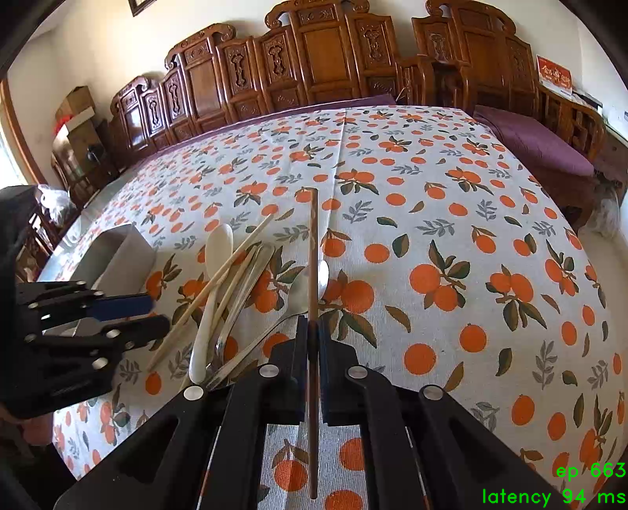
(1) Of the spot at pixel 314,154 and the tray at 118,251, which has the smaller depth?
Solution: The tray at 118,251 is in front.
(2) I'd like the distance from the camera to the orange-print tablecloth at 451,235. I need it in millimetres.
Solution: 191mm from the camera.
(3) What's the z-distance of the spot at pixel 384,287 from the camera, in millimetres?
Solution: Roughly 174mm from the viewpoint.
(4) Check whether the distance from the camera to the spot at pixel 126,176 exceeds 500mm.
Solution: yes
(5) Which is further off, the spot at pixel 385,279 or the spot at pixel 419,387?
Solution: I think the spot at pixel 385,279.
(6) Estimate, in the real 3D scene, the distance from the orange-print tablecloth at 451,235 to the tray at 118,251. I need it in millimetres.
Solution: Approximately 338mm.
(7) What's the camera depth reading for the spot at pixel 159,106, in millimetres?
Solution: The camera is 1107mm from the spot at pixel 159,106.
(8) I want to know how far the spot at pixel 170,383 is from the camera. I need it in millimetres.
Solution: About 154mm from the camera.
